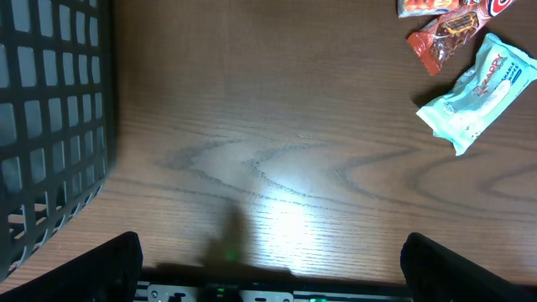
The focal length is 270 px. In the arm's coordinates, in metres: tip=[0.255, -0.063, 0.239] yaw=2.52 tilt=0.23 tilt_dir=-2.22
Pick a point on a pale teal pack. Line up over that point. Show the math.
Pale teal pack: pixel (459, 113)
Going straight down, the gripper lands at: (268, 132)
Gap right in the picture ≈ 0.206 m
Gap up in the picture ≈ 0.031 m
Picture right, in the arm's axes = (cos(yaw), sin(yaw)) = (cos(2.52), sin(2.52)) = (-0.813, 0.582)
Picture up, in the arm's axes = (-sin(yaw), cos(yaw)) = (-0.582, -0.813)
Move = gap right · picture right + gap up · picture up = 0.206 · (-0.813, 0.582) + 0.031 · (-0.582, -0.813) = (-0.186, 0.095) m
Goal = tip + move = (0.255, -0.063) + (-0.186, 0.095) = (0.069, 0.032) m
Distance to move = √((-0.186)² + 0.095²) = 0.209 m
Lined up already (within 0.02 m)? 0.209 ≥ 0.02, so no
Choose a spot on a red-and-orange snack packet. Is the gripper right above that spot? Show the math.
Red-and-orange snack packet: pixel (435, 42)
Going straight down, the gripper lands at: (268, 132)
Gap right in the picture ≈ 0.182 m
Gap up in the picture ≈ 0.105 m
Picture right, in the arm's axes = (cos(yaw), sin(yaw)) = (cos(2.52), sin(2.52)) = (-0.813, 0.582)
Picture up, in the arm's axes = (-sin(yaw), cos(yaw)) = (-0.582, -0.813)
Move = gap right · picture right + gap up · picture up = 0.182 · (-0.813, 0.582) + 0.105 · (-0.582, -0.813) = (-0.209, 0.021) m
Goal = tip + move = (0.255, -0.063) + (-0.209, 0.021) = (0.046, -0.042) m
Distance to move = √((-0.209)² + 0.021²) = 0.210 m
Lined up (within 0.02 m)? 0.210 ≥ 0.02, so no
